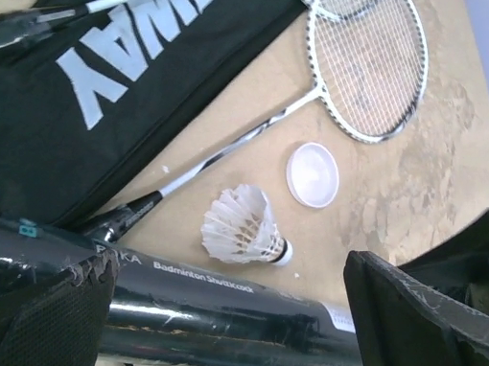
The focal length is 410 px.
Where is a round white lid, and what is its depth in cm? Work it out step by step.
Location: (312, 174)
Edges: (312, 142), (312, 207)
Size in pixels = 207 − 142 = 65 px
Real size ≈ 6.8 cm
Depth = focal length × real size ÷ size in pixels = 410 × 6.8 ÷ 65 = 42.9 cm
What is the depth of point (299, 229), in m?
0.412
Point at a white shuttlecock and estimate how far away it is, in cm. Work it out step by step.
Location: (244, 227)
Edges: (242, 184), (245, 262)
Size in pixels = √((245 − 242)² + (262 − 184)²) = 78 px
Real size ≈ 6.7 cm
Depth = focal length × real size ÷ size in pixels = 410 × 6.7 ÷ 78 = 35.2 cm
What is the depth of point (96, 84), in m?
0.300
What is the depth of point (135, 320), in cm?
20.9
